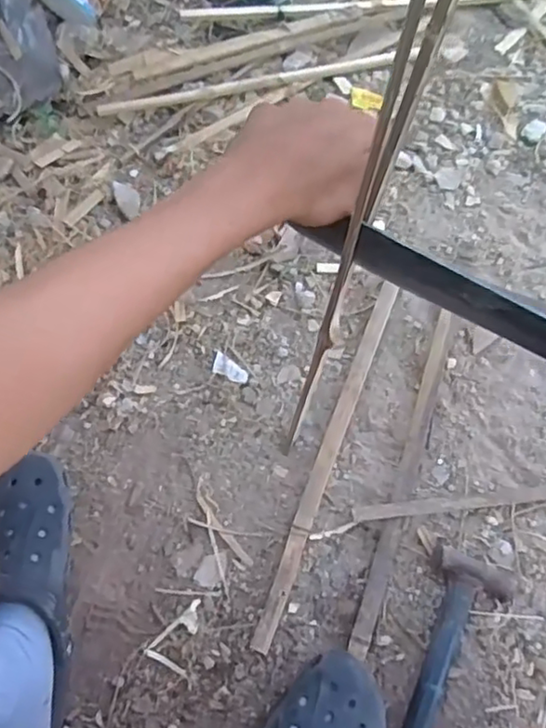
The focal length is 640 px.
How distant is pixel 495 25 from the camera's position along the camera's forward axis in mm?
941

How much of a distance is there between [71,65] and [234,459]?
0.608 m

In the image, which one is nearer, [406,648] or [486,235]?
[406,648]

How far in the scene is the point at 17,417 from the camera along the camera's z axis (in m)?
0.302

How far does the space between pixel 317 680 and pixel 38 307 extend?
474 mm

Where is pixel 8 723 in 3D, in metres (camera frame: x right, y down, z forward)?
(-0.210, 0.286, 0.521)

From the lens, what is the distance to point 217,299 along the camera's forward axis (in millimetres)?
789

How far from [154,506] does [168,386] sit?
0.451 ft

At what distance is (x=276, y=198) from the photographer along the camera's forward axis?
38.7 cm

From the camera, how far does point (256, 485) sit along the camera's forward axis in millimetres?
713

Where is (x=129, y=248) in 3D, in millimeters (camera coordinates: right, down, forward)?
(-74, -60, 329)

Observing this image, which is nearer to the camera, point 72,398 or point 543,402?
point 72,398

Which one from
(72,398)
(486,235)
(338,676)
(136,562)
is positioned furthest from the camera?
(486,235)

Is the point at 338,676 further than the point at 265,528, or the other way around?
the point at 265,528

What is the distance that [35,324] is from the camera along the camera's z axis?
294 mm

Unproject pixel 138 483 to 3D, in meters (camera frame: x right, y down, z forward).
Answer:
(-0.147, 0.130, 0.703)

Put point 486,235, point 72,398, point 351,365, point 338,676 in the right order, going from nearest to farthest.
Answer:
point 72,398 < point 338,676 < point 351,365 < point 486,235

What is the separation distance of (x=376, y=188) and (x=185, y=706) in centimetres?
52.6

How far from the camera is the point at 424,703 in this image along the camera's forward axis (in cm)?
63.0

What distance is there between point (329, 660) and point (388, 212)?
54.3 cm

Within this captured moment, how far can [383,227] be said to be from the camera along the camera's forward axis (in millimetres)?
839

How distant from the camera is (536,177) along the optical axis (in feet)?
2.873

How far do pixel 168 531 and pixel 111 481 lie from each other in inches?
3.32
